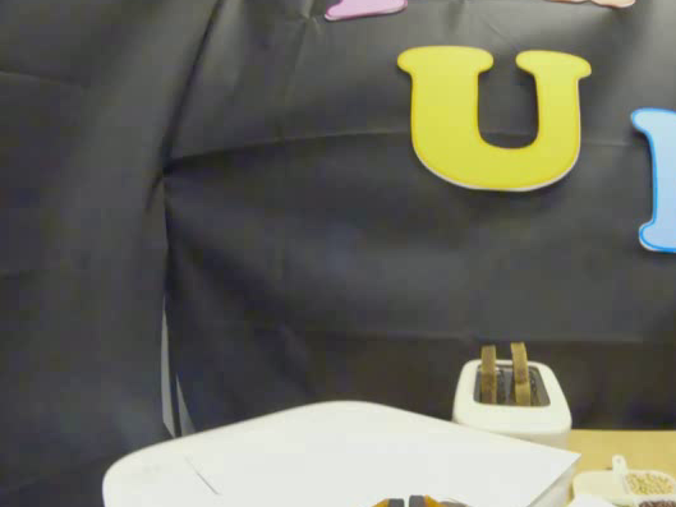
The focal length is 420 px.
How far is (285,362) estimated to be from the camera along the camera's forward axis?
80.9 centimetres

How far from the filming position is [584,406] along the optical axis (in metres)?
0.607

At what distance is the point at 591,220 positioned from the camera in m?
0.596

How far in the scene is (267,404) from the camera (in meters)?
0.840

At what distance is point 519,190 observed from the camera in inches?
25.12

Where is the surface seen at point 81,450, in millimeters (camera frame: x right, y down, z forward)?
(-519, 380, 585)

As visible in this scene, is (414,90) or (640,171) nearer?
(640,171)

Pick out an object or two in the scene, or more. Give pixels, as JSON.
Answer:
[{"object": "cooker", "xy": [306, 487]}]

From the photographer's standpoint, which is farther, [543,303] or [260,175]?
[260,175]

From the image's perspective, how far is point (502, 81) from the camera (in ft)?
2.157

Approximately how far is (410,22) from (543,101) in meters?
0.351

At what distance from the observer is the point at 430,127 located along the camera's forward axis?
0.689m

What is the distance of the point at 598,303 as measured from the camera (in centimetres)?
59.3

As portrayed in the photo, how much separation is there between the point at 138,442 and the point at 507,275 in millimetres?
841

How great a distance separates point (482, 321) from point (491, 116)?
423mm

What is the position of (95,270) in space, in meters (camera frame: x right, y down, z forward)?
(-0.479, 0.012, 0.704)

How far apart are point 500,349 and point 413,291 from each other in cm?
19.7
